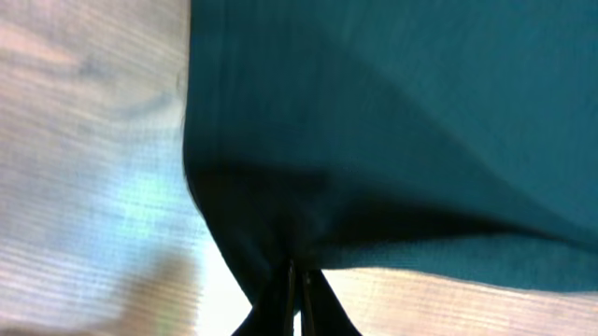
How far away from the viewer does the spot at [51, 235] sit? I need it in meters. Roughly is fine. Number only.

0.18

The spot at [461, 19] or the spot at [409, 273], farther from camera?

spot at [409, 273]

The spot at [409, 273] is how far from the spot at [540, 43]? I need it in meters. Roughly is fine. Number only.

0.18

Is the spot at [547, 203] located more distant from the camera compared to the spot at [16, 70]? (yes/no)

yes

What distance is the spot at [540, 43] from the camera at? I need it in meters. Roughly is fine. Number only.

0.18

